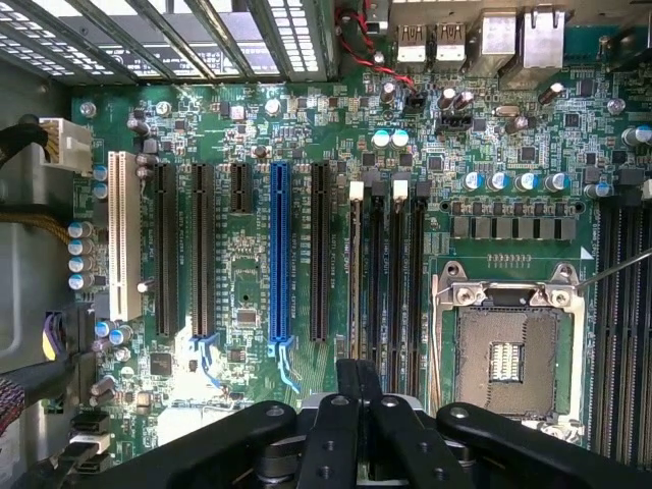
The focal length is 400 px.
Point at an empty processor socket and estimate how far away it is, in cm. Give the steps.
Pixel: (506, 357)
Opposite edges: (456, 360), (556, 364)
Size in pixels = √((556 − 456)² + (364 − 360)²) = 100 px
True size ≈ 5.1 cm
Depth = focal length × true size / size in pixels = 400 × 5.1 / 100 = 20.4 cm
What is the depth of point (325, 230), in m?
0.20
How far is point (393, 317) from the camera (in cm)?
20.6
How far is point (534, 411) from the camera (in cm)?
20.4
